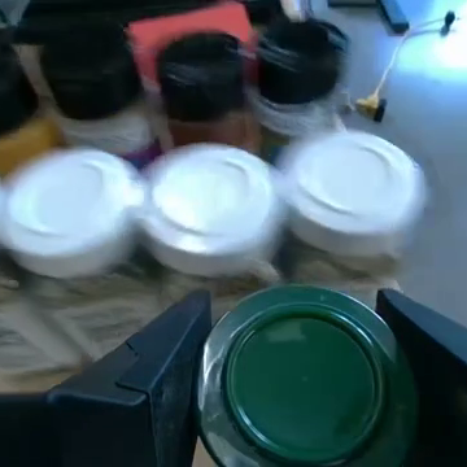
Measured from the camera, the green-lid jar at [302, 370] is 8.1 cm away.
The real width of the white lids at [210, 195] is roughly 4.2 cm.
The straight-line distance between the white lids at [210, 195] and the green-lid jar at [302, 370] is 6.6 cm.
